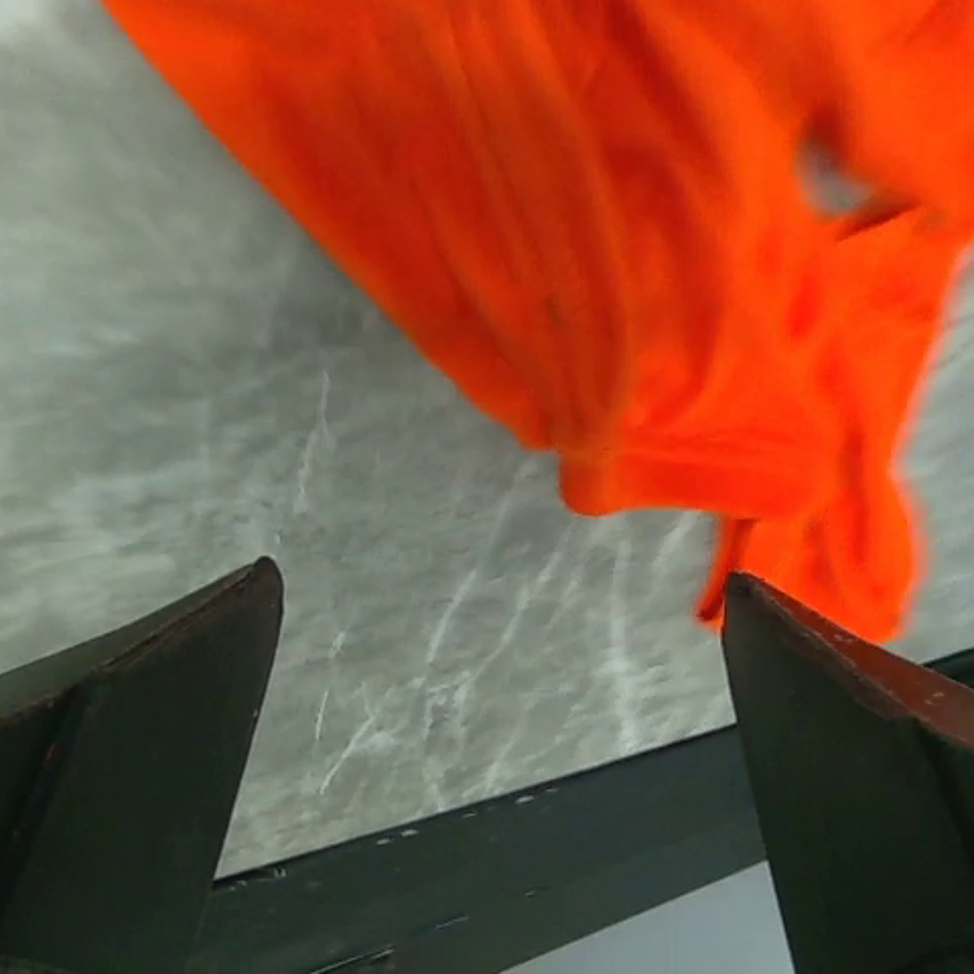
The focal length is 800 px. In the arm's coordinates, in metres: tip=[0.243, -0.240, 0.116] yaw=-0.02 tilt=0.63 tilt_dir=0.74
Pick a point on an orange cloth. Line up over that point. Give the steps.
Orange cloth: at (559, 187)
Where the gripper would land: (344, 408)
Gap right in the image ~ 0.044 m
Gap up in the image ~ 0.064 m
Image right, in the arm's axes = (cos(yaw), sin(yaw)) = (cos(-0.02), sin(-0.02)) = (1.000, -0.020)
Image up, in the arm's axes = (-sin(yaw), cos(yaw)) = (0.020, 1.000)
Move = gap right * image right + gap up * image up = 0.044 * (1.000, -0.020) + 0.064 * (0.020, 1.000) = (0.045, 0.063) m
Target = tip + move = (0.243, -0.240) + (0.045, 0.063) = (0.288, -0.177) m
Distance to move = sqrt(0.045**2 + 0.063**2) = 0.077 m
Lined up to begin with (within 0.02 m)? 0.077 >= 0.02, so no
